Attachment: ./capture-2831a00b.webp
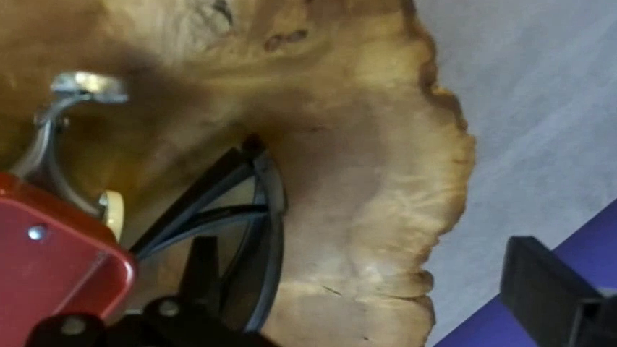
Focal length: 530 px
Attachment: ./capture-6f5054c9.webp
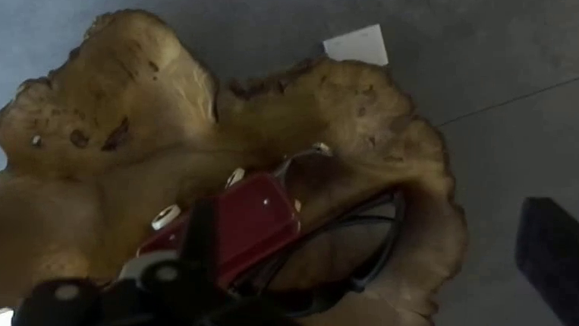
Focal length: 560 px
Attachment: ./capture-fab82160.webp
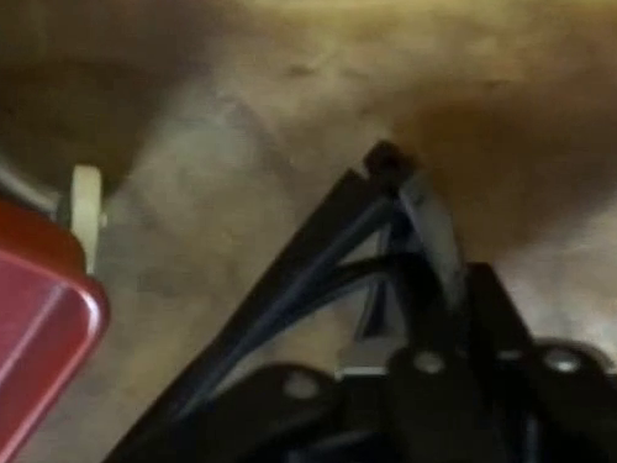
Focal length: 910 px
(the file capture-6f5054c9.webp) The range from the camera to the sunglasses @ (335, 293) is 0.393 meters.
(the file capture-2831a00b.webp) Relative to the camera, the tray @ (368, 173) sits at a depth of 0.173 meters.
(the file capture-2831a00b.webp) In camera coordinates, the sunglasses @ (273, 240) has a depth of 0.172 meters.
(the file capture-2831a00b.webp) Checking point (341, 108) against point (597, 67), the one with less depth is point (341, 108).
